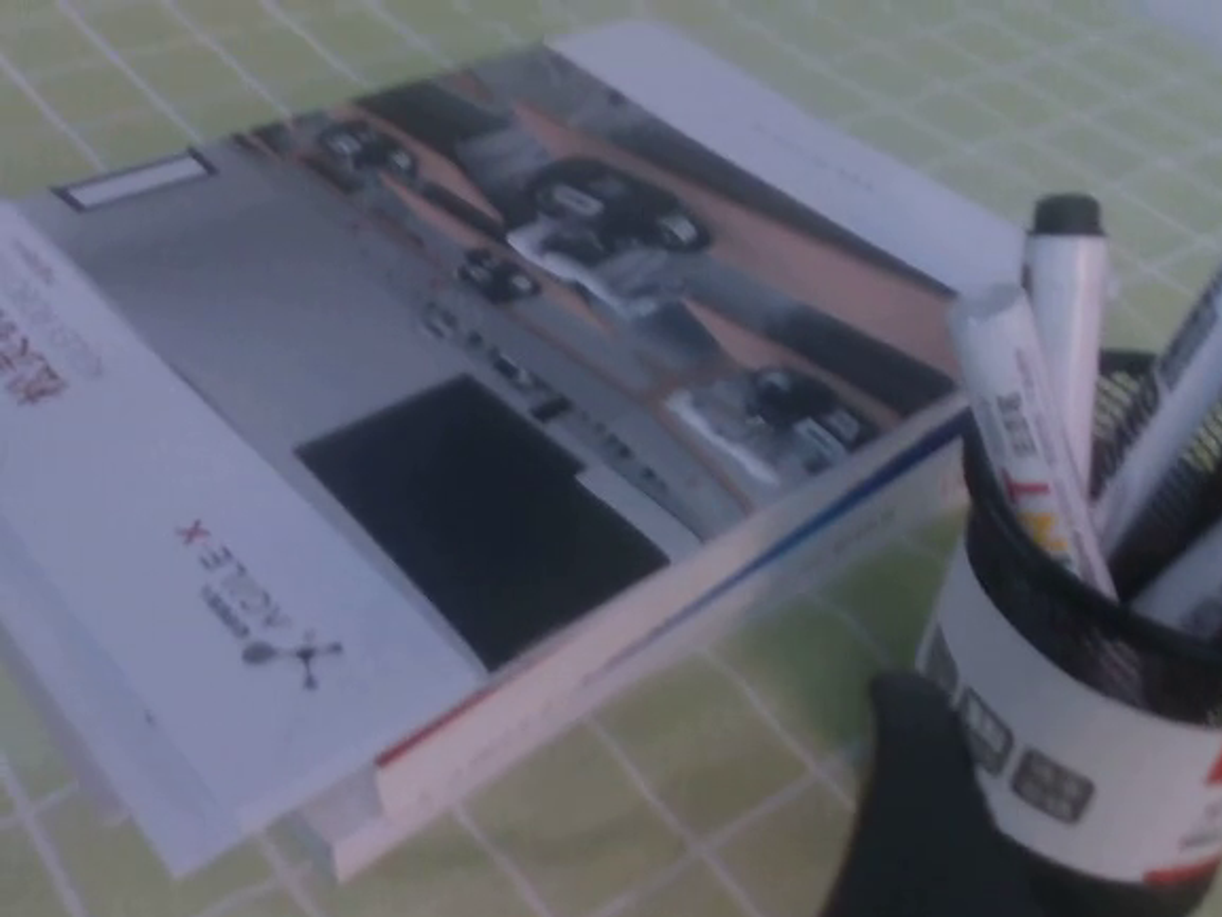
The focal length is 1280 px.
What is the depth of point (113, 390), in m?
0.299
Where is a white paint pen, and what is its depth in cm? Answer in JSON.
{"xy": [990, 322], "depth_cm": 22.3}
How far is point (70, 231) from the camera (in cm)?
34.3
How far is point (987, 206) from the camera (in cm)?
51.4
